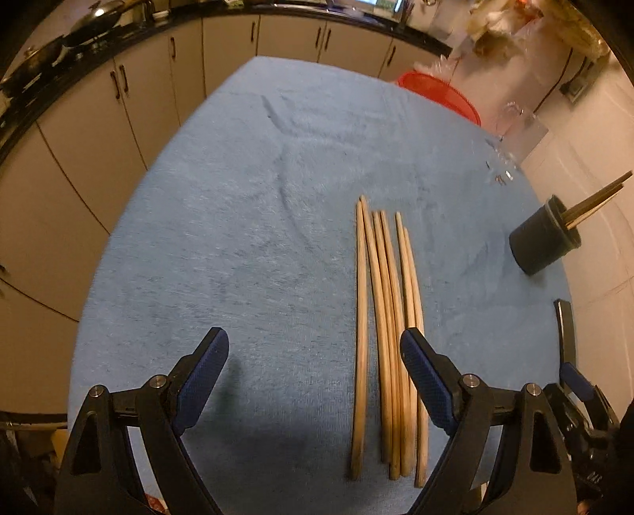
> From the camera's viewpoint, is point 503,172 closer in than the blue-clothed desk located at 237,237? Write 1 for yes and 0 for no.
0
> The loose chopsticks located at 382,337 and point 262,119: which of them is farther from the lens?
Point 262,119.
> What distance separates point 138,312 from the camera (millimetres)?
About 147 mm.
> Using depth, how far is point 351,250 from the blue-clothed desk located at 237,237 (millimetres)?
About 96 mm.
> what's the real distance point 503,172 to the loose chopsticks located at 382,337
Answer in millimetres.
About 467 mm.
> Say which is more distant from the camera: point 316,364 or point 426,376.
Point 316,364.
